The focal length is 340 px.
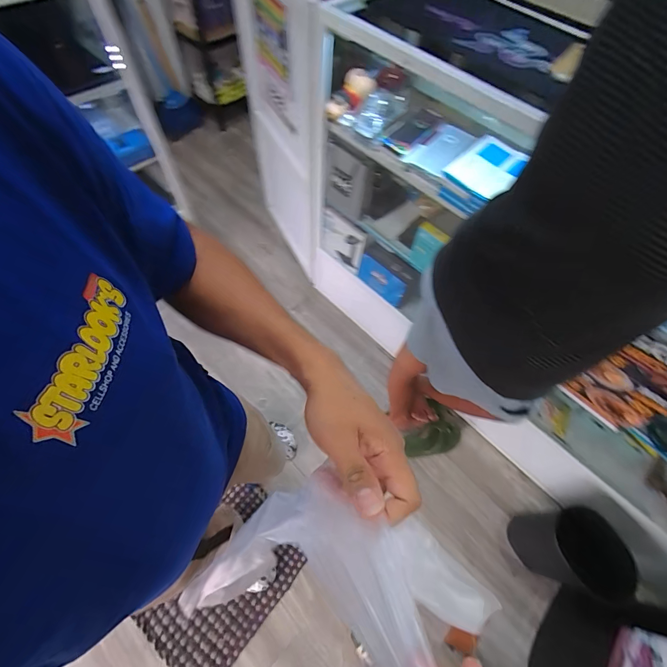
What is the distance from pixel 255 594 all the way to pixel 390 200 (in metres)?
1.388

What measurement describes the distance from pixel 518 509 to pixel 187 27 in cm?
248.3

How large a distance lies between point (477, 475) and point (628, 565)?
0.476 metres

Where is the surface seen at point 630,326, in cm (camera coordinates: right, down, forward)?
(38.4, -0.9, 43.8)

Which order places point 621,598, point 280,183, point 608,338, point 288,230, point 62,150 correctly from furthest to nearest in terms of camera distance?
point 288,230, point 280,183, point 621,598, point 608,338, point 62,150

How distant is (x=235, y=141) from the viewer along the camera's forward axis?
200.8 centimetres

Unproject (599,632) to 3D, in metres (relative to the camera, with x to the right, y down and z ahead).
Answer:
(0.712, 0.802, 0.908)

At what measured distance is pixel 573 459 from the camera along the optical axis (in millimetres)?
1048

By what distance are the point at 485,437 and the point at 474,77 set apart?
117.9 centimetres

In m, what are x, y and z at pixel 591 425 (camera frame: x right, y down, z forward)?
(0.813, 0.289, 1.067)

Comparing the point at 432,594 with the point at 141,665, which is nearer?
the point at 432,594

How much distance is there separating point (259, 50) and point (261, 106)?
21.3 cm

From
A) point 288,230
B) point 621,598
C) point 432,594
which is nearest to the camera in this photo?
point 432,594

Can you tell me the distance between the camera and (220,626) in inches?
41.28

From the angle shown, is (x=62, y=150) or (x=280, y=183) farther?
(x=280, y=183)

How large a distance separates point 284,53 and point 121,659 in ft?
5.810

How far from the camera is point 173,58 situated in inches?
69.87

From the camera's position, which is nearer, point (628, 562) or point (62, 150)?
point (62, 150)

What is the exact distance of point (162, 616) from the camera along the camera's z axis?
104.9cm

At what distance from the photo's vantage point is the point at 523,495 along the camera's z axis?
1.235 m

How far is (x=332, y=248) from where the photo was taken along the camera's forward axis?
52.75 inches

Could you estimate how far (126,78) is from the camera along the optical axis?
98.5cm

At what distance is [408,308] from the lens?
1.233 meters
